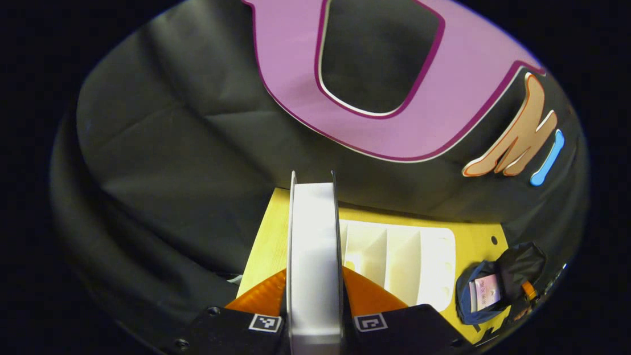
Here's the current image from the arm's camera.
Prompt: Which one is more distant from the lens: the spot at pixel 450,220 or the spot at pixel 163,208?
Response: My answer is the spot at pixel 450,220.

Prompt: Need depth of the spot at pixel 216,156 from the camera. (in centimeters)
Response: The camera is 34.0 cm from the spot at pixel 216,156.

Prompt: Give me the range from the camera to the spot at pixel 308,140. (in centimeters)
Response: The camera is 31.3 cm from the spot at pixel 308,140.

Prompt: I'd like to know the distance between the spot at pixel 218,125 and the spot at pixel 189,258. (in centimeters)
Response: Around 49.8 cm.

Prompt: What's the front-to-back distance from the spot at pixel 234,136 to the spot at pixel 189,258, relative to the camera, in centimeters?
Response: Just about 12.9 cm.

Prompt: Report the depth value at the spot at pixel 218,125. (in centimeters)
Response: The camera is 27.9 cm from the spot at pixel 218,125.

Prompt: Estimate the true distance between the spot at pixel 308,140 and the spot at pixel 234,136. (in centimeters)
Response: The distance is about 14.0 cm.

